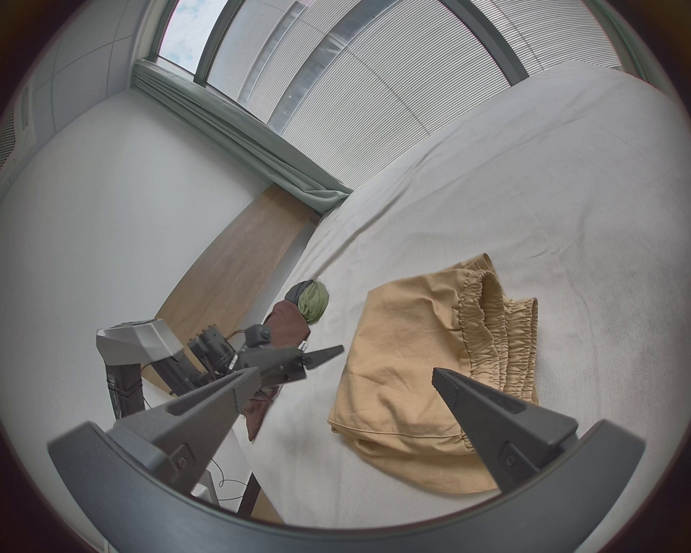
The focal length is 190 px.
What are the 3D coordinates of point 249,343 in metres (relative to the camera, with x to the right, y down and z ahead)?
(-0.137, 0.095, 0.242)

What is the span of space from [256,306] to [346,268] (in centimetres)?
67.0

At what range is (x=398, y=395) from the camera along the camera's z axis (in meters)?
0.17

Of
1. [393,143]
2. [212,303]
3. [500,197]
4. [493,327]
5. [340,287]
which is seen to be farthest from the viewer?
[393,143]

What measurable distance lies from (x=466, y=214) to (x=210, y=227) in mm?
1229

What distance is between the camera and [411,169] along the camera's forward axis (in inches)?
25.70

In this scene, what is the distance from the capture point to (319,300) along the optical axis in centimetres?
51.9

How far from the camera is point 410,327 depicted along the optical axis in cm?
22.7

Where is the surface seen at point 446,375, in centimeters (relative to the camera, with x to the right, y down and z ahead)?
(4.9, 4.7, 7.7)

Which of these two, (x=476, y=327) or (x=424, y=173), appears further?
(x=424, y=173)

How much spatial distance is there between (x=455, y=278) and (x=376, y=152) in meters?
1.13

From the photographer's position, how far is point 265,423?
0.38m

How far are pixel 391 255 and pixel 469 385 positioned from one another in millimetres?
369

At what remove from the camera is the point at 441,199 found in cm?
38.5

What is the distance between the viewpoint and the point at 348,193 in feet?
4.12

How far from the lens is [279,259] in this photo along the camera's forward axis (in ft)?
3.73

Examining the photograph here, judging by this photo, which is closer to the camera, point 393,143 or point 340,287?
point 340,287

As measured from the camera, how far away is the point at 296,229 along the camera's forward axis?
50.81 inches

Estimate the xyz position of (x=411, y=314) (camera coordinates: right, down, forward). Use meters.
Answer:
(0.087, 0.048, 0.234)

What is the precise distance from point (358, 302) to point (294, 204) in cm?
119.8

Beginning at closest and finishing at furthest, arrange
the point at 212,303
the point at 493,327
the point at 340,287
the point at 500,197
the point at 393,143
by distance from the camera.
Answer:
1. the point at 493,327
2. the point at 500,197
3. the point at 340,287
4. the point at 212,303
5. the point at 393,143

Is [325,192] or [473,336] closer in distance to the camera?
[473,336]

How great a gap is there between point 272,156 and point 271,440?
1.46m
